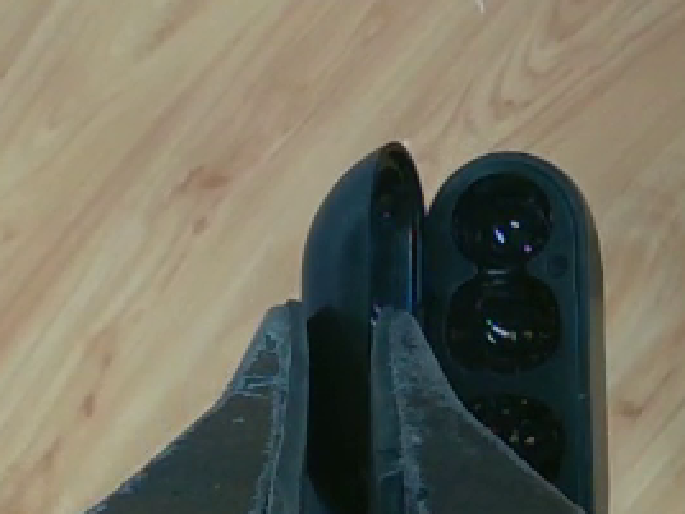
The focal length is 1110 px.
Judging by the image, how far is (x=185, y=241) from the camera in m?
0.499

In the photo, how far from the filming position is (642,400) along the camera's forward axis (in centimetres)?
39.9

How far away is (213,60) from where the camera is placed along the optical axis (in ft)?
1.671

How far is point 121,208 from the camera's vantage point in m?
0.517

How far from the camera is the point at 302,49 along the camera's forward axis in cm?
48.9

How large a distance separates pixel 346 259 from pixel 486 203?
2.4 centimetres

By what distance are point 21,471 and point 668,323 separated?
0.300m

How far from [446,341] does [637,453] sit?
268 millimetres

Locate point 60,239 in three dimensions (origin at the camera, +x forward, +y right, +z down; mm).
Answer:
(530, -135, -9)

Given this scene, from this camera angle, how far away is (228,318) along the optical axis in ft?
1.581

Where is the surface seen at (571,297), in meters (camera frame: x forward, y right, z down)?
(0.154, 0.032, 0.006)

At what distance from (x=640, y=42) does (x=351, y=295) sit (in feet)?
1.023

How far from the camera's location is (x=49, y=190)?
53.9cm

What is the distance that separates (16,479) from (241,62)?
0.717 feet

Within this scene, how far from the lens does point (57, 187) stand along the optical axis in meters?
0.537

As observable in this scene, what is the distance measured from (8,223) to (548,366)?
440 millimetres

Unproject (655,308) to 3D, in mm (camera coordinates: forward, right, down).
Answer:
(403, 114, 18)

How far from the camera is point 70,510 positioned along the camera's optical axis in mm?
502
